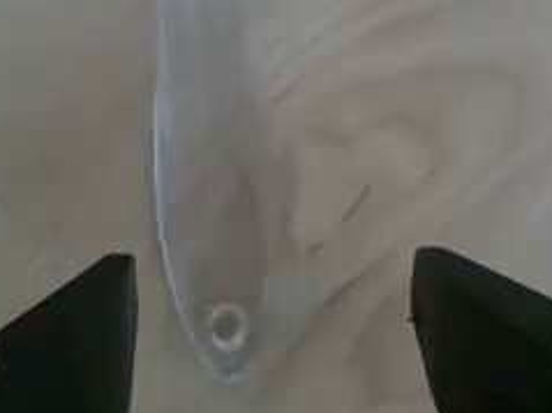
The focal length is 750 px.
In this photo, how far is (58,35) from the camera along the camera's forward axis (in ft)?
0.37

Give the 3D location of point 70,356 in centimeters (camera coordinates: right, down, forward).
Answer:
(-2.1, 1.5, 7.4)

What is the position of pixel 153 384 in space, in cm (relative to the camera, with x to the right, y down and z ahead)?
(-2.1, 2.9, 12.6)

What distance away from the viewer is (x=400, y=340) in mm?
137

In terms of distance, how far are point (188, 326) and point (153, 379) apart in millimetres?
11

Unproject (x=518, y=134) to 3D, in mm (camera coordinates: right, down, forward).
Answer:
(42, -13, 137)

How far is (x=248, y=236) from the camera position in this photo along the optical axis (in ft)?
0.41

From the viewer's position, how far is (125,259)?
10.2cm

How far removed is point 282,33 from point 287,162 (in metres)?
0.02

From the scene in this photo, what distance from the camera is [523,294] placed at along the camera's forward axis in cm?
9.2

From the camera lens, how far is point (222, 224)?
0.12m

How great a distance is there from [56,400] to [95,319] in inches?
0.58

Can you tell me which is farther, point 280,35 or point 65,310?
point 280,35

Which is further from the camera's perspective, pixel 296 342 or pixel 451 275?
pixel 296 342

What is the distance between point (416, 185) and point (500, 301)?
0.05 meters

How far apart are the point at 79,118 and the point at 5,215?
19mm

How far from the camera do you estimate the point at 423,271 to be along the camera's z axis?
0.11m

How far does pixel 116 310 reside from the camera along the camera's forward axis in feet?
0.29

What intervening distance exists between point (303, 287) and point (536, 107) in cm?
5.3

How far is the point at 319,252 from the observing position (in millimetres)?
130

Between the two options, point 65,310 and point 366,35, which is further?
point 366,35
